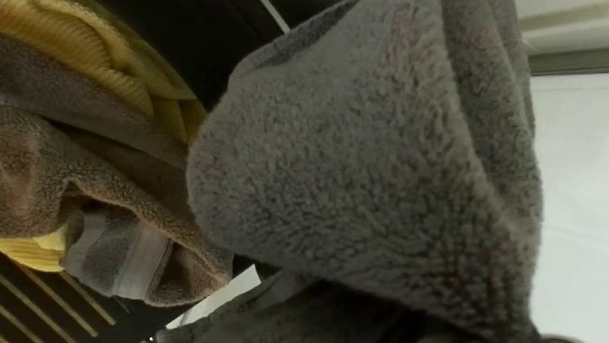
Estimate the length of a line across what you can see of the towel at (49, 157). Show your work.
Actual span ≈ 15.7 cm
Edge pixels: (24, 237), (76, 72)
Span in the image = √((76 - 24)² + (237 - 72)²) = 173 px
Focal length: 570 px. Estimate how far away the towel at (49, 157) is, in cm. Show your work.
Distance = focal length × actual span / span in the image = 570 × 15.7 / 173 = 51.7 cm
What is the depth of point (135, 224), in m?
0.602
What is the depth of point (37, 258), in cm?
66.4
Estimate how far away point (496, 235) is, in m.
0.120
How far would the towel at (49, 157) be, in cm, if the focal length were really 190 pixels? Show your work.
Distance = focal length × actual span / span in the image = 190 × 15.7 / 173 = 17.2 cm
